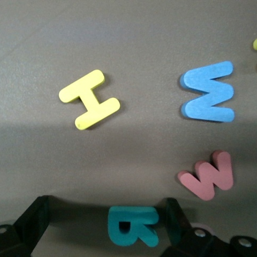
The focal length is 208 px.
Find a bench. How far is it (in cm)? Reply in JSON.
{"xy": [11, 53], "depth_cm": 13.6}
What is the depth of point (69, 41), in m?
0.135
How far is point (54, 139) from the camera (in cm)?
14.0
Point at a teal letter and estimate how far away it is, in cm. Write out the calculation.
Location: (132, 225)
Edges: (132, 244), (134, 207)
Size in the image = √((134 − 132)² + (244 − 207)²) = 37 px
Real size ≈ 2.4 cm
Distance = focal length × real size ÷ size in the image = 208 × 2.4 ÷ 37 = 13.5 cm
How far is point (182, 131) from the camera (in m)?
0.138
